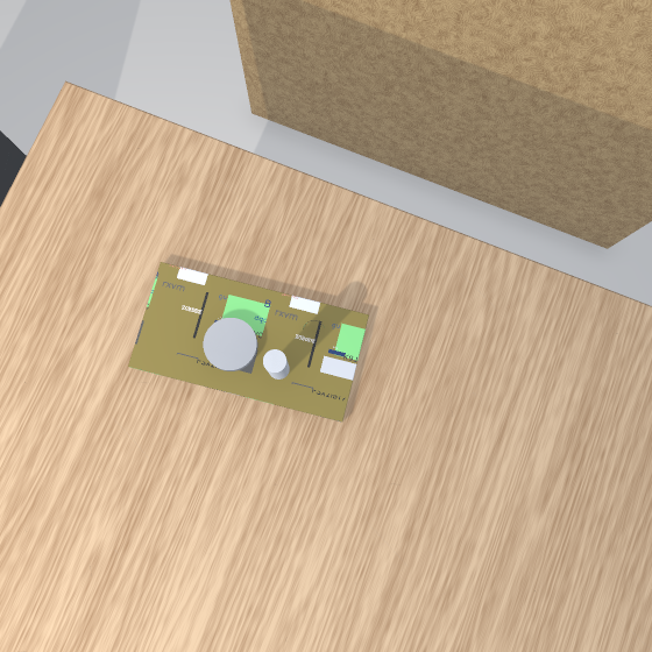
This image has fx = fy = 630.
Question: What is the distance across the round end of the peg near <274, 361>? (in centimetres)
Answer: 1.9 cm

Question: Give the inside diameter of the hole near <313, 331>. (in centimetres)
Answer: 2.1 cm

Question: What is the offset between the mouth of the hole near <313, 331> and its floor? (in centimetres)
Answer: 0.4 cm

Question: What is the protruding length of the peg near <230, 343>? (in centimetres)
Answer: 1.0 cm

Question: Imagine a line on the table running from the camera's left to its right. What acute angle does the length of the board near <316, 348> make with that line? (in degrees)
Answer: 14 degrees

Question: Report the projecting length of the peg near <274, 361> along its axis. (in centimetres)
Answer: 6.3 cm

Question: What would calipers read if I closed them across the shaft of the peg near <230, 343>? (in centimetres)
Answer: 4.8 cm

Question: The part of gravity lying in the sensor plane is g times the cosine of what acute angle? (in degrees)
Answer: 80 degrees

